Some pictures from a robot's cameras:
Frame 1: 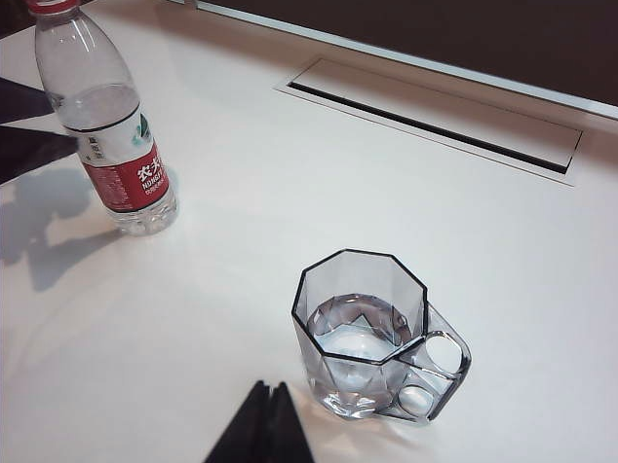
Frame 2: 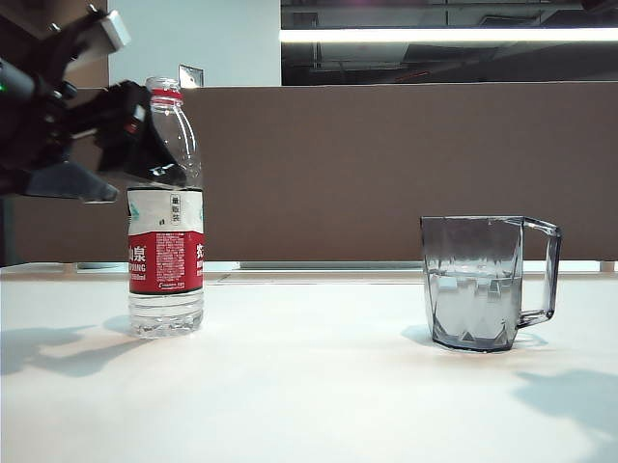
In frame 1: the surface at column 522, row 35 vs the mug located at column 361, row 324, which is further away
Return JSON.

{"estimate": "surface at column 522, row 35"}

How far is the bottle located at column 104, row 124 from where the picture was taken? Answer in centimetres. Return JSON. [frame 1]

{"estimate_cm": 34.9}

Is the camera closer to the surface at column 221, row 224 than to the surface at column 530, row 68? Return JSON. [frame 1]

{"estimate": true}

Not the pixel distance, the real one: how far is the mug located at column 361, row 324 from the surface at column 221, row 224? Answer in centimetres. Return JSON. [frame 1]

{"estimate_cm": 18.9}

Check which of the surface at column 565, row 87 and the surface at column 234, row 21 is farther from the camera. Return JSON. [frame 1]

{"estimate": "surface at column 234, row 21"}

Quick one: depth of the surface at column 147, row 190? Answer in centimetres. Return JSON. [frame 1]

{"estimate_cm": 40.8}

